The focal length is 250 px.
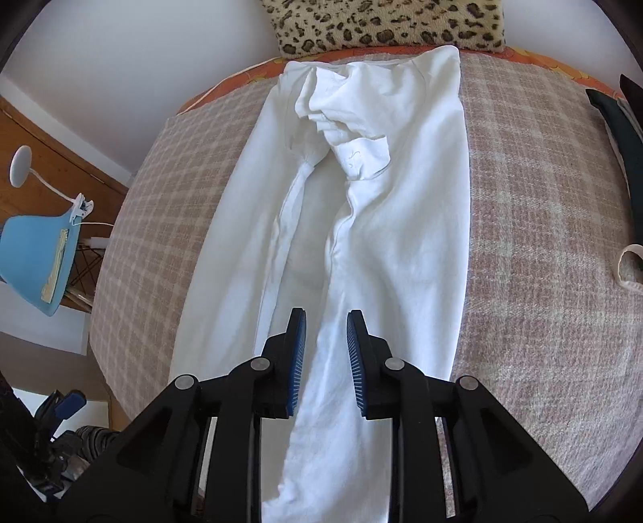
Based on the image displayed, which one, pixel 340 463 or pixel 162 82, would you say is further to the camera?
pixel 162 82

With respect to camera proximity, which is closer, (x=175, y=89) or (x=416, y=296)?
(x=416, y=296)

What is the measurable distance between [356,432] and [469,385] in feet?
0.312

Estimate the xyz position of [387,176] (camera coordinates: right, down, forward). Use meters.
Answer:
(0.048, -0.059, 0.174)

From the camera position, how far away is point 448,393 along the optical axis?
0.066 meters

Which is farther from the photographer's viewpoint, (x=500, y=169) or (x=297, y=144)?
(x=297, y=144)

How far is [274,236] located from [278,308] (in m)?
0.056

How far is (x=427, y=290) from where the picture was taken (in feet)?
0.448

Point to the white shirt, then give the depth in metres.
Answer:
(361,225), 0.168 metres

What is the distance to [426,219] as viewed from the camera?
15.0 centimetres

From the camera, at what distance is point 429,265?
0.461ft

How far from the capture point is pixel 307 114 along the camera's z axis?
19.1 cm

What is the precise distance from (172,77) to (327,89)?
67.9 centimetres

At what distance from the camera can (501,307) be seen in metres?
0.123

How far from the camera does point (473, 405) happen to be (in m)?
0.055

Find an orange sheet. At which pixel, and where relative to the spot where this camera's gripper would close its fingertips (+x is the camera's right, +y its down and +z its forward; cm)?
(241, 76), offset (-16.4, -39.7, 25.8)

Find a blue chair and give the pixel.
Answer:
(35, 258)

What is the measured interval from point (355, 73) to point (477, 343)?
248 millimetres

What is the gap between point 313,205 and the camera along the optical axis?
0.623 ft

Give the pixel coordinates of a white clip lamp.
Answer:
[24, 165]

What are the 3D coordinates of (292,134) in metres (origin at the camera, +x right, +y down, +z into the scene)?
(-0.030, -0.121, 0.227)
